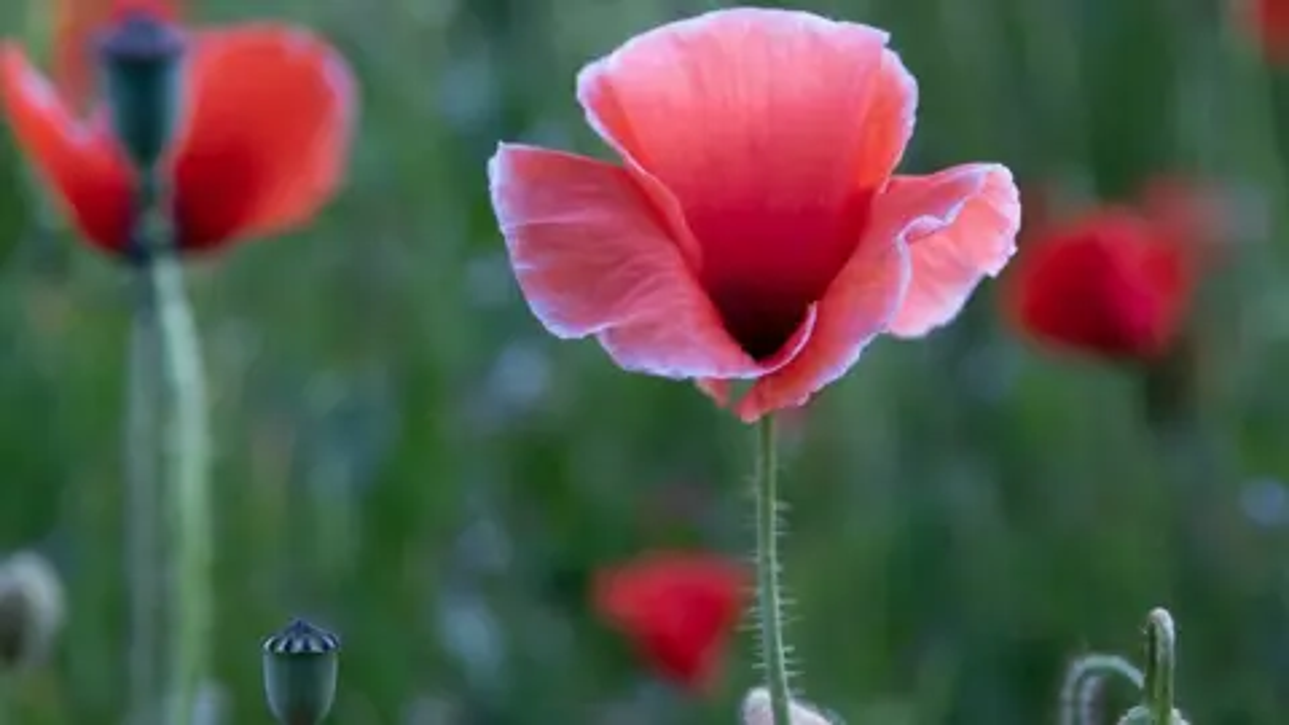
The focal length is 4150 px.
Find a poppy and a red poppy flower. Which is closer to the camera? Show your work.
Poppy: pixel (1105, 285), depth ≈ 101.1 cm
Red poppy flower: pixel (747, 208), depth ≈ 56.4 cm
Comparison: 56.4 < 101.1
Closer: red poppy flower
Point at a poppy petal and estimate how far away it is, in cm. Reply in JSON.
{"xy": [755, 119], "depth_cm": 55.8}
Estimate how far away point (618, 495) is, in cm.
114.6
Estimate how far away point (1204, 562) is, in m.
1.079
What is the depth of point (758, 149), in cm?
56.0
